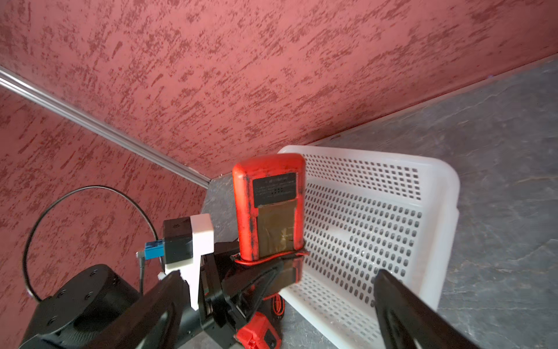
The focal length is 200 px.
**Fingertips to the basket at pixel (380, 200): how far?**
35.6 cm

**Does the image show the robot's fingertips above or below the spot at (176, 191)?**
below

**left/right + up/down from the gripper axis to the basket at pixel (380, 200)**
right: 20.4 cm / down: 13.3 cm

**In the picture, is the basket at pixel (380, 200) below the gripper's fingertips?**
no

